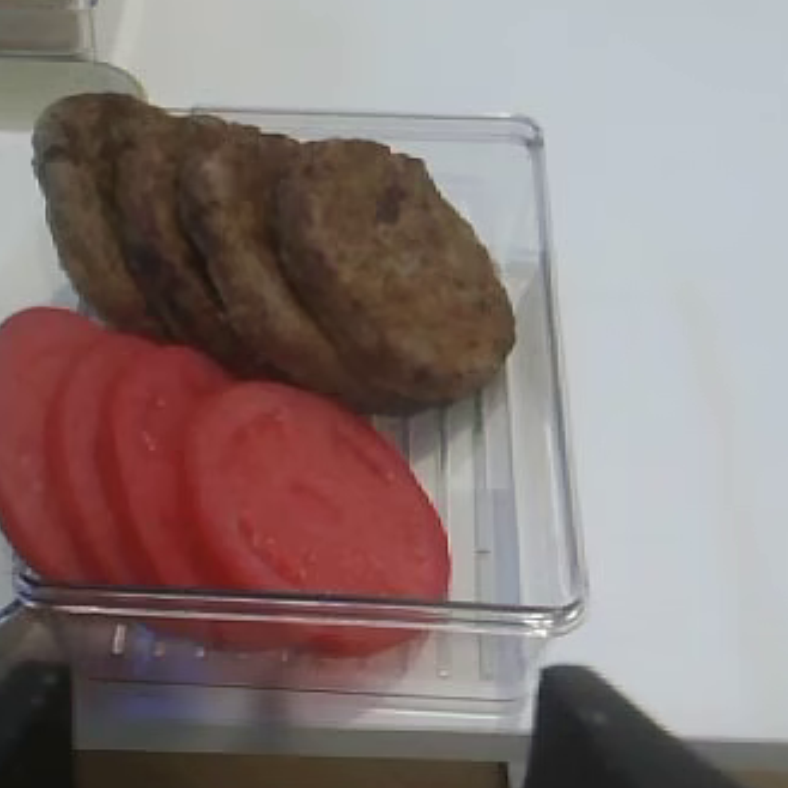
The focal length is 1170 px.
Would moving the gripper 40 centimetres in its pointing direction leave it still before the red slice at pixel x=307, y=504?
no

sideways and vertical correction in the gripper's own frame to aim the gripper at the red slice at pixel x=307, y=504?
0.2 centimetres right, 4.2 centimetres down

